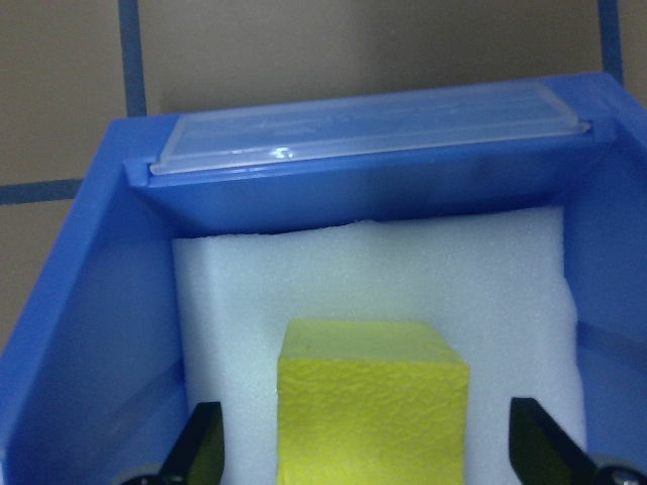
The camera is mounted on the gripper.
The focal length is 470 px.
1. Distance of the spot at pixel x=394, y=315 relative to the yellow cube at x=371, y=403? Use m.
0.07 m
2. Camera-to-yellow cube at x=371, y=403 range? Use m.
0.14 m
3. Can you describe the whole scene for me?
A yellow-green block sits on a white, soft-looking pad inside a blue bin with a clear plastic strip along its far rim. Dark gripper fingertips reach in from the bottom on either side of the block. Beyond the bin is a brownish tiled surface with dark lines.
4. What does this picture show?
It shows a yellow-green block on a white pad in a blue bin, with dark gripper fingertips on either side of it.
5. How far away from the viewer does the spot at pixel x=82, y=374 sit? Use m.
0.13 m
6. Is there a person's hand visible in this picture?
No, there is no person's hand in view.
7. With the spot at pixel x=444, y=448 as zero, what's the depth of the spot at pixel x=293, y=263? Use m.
0.06 m
